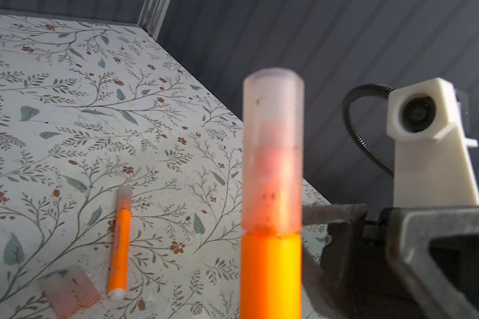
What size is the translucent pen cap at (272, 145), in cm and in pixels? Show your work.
True size ≈ 3.6 cm
Endpoints: (272, 233), (273, 68)
Size in the image = √((273 - 272)² + (233 - 68)²) = 165 px
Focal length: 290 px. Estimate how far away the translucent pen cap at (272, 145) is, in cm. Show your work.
Distance = focal length · true size / size in the image = 290 · 3.6 / 165 = 6.3 cm
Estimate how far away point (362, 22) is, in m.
0.577
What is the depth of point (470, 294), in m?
0.120
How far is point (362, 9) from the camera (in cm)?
57.0
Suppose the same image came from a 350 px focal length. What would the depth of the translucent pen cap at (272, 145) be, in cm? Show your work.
Distance = focal length · true size / size in the image = 350 · 3.6 / 165 = 7.6 cm
